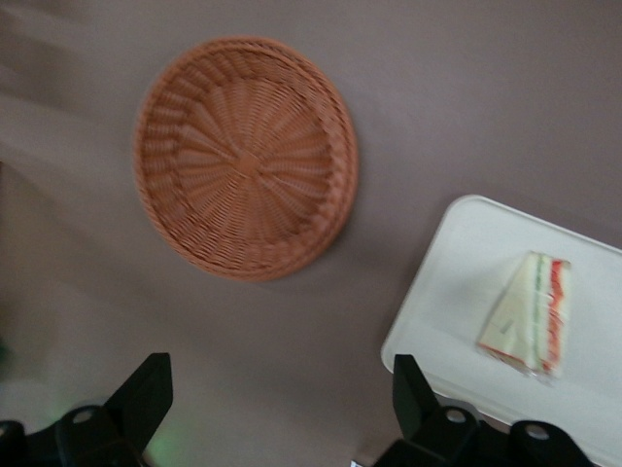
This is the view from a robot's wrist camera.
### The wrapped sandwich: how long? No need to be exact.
14 cm

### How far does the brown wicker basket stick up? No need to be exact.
6 cm

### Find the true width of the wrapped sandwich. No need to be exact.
9 cm

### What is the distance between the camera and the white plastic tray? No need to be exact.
47 cm

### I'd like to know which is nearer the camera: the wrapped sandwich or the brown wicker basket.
the wrapped sandwich

